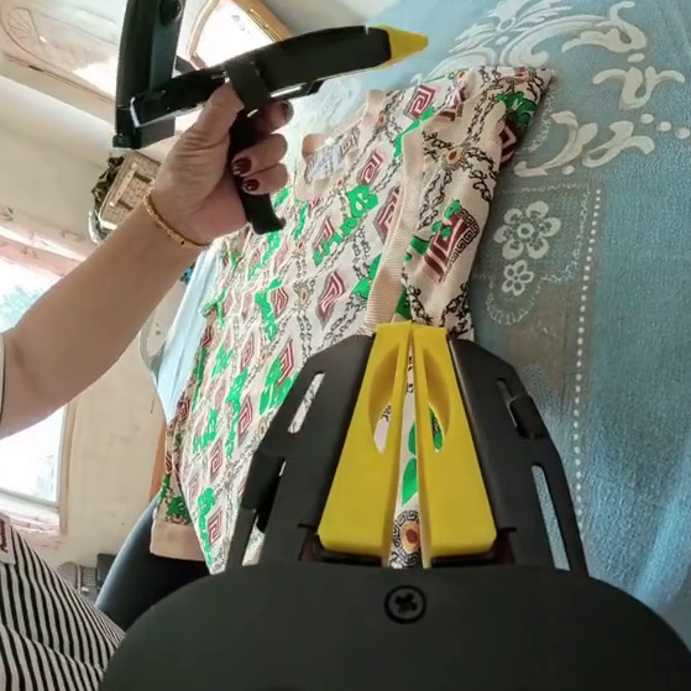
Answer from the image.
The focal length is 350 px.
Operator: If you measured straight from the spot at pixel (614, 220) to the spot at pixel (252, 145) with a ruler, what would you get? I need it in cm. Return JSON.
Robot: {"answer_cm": 22.2}
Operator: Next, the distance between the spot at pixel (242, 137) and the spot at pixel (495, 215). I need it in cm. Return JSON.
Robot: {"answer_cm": 17.4}
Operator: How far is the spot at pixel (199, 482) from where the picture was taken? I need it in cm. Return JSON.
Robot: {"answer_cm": 43.2}
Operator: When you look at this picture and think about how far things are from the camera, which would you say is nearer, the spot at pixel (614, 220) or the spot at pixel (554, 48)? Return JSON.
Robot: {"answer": "spot at pixel (614, 220)"}
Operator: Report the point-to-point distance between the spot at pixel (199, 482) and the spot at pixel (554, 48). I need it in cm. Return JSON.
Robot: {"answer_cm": 59.2}
